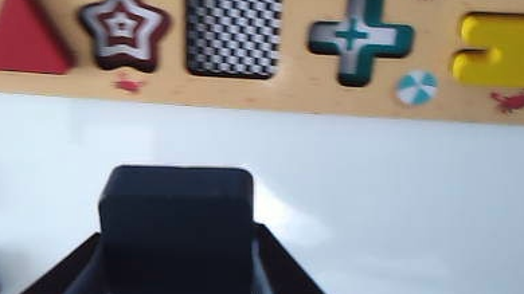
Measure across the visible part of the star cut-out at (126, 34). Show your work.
Physical size ≈ 3.2 cm
Endpoints: (87, 5), (157, 57)
Apparent size = √((157 − 87)² + (57 − 5)²) = 87 px
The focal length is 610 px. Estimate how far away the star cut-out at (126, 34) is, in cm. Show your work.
Depth = focal length × physical size ÷ apparent size = 610 × 3.2 ÷ 87 = 22.4 cm
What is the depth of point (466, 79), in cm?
21.1
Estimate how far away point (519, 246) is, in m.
0.235
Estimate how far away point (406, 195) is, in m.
0.238
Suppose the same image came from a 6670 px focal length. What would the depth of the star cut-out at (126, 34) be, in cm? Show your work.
Depth = focal length × physical size ÷ apparent size = 6670 × 3.2 ÷ 87 = 245.3 cm
